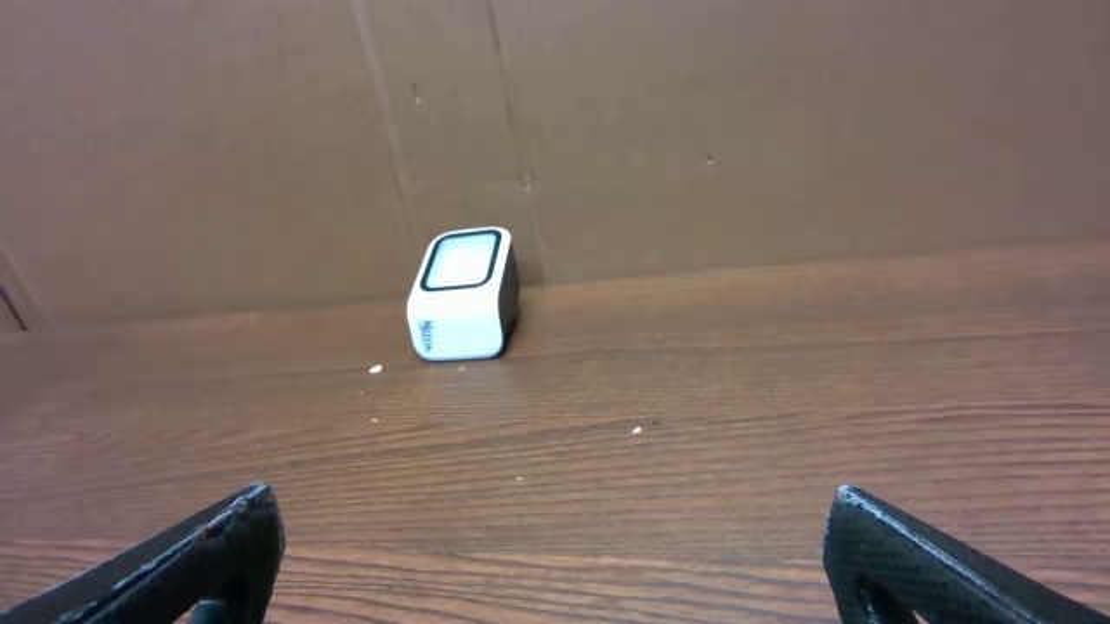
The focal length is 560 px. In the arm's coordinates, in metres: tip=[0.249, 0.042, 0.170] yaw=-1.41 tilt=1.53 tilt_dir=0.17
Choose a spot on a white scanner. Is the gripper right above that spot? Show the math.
White scanner: pixel (463, 295)
Spot straight below the gripper: below the image
Offset right in the image ≈ -0.106 m
Offset up in the image ≈ 0.391 m
Image right, in the arm's axes = (cos(yaw), sin(yaw)) = (cos(-1.41), sin(-1.41)) = (0.160, -0.987)
Image up, in the arm's axes = (-sin(yaw), cos(yaw)) = (0.987, 0.160)
Move = offset right × image right + offset up × image up = -0.106 × (0.160, -0.987) + 0.391 × (0.987, 0.160) = (0.369, 0.167) m
Goal = tip + move = (0.249, 0.042) + (0.369, 0.167) = (0.618, 0.209) m
Length of the move = √(0.369² + 0.167²) = 0.405 m
Lined up (within 0.02 m)? 0.405 ≥ 0.02, so no
